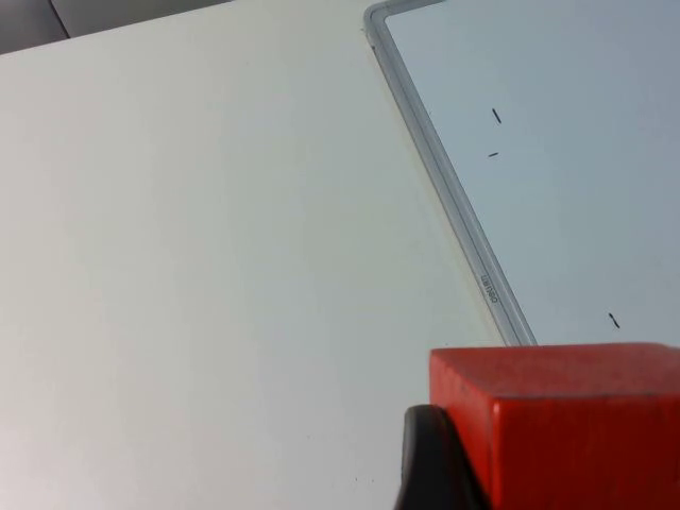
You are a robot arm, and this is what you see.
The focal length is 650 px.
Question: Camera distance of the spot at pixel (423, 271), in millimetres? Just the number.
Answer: 461

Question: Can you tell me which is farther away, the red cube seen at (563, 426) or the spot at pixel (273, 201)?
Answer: spot at pixel (273, 201)

